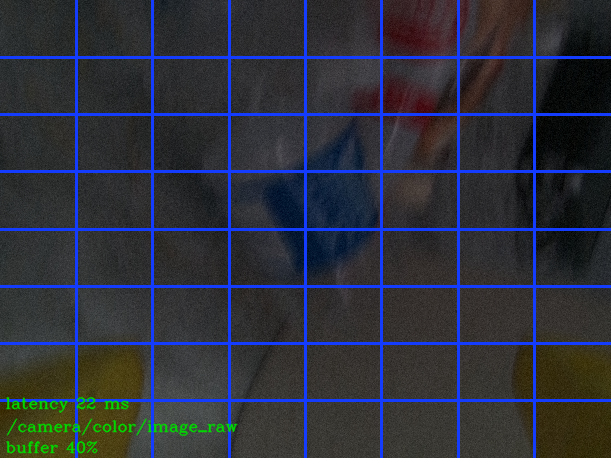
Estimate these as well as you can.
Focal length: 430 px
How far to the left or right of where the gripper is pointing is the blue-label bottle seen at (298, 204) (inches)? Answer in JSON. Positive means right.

{"right_in": -0.3}

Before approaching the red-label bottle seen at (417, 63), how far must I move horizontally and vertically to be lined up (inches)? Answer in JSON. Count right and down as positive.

{"right_in": 1.6, "down_in": -1.9}

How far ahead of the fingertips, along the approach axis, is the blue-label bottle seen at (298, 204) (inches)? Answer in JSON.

{"estimate_in": 2.1}

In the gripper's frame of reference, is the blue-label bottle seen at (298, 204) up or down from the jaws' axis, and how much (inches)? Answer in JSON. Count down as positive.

{"down_in": -0.5}

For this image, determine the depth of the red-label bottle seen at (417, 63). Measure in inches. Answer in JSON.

{"estimate_in": 7.3}

